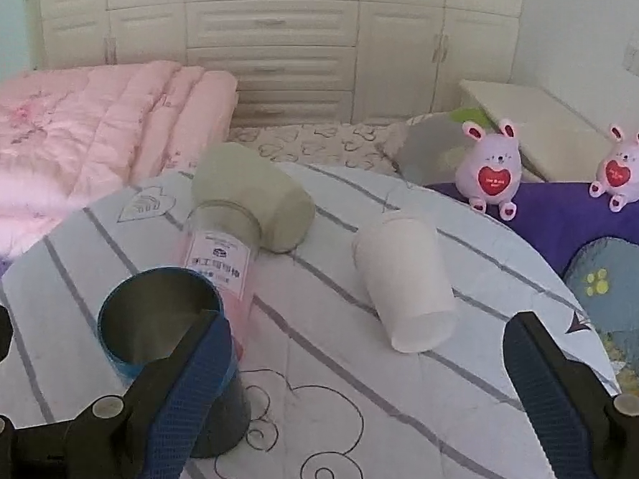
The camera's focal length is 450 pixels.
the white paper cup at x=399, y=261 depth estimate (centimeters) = 32
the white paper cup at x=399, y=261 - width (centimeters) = 6
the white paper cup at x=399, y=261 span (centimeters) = 10
